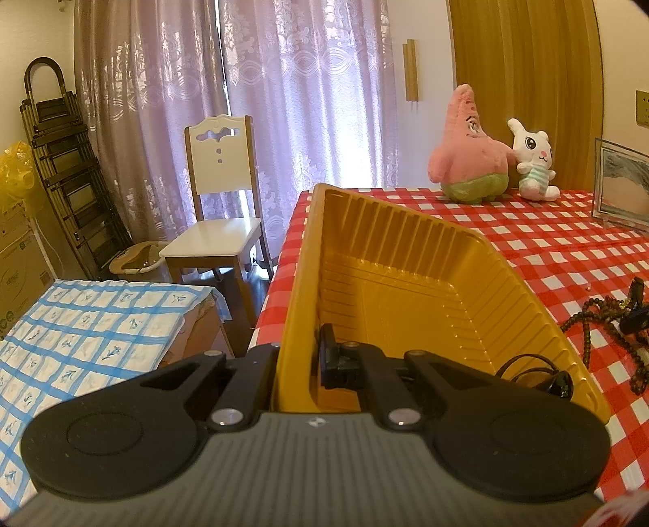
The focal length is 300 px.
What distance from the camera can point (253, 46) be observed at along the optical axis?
1.16m

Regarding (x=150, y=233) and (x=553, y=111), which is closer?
(x=553, y=111)

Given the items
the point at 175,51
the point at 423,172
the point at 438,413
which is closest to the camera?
the point at 438,413

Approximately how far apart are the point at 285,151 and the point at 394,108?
1.834 feet

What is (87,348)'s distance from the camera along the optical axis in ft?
2.01

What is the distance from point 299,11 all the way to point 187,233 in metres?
1.21

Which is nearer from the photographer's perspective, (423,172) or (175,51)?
(423,172)

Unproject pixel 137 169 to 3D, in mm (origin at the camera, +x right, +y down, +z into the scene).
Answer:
(-1046, -512, 1497)

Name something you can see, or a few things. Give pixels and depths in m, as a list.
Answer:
- yellow plastic tray [406,251]: 0.306 m
- white chair [219,227]: 1.416 m
- blue-checked cover [81,324]: 0.697 m

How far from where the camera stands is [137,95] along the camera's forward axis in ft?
4.13

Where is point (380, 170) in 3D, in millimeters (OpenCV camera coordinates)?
(313, -421, 1408)

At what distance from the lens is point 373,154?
54.48 inches

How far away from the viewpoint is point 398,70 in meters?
1.03

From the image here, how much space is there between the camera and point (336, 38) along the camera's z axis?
3.686ft

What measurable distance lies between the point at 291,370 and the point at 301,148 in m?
1.42

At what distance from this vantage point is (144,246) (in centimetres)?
165.8

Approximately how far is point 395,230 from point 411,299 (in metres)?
0.07

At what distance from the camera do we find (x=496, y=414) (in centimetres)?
5.3
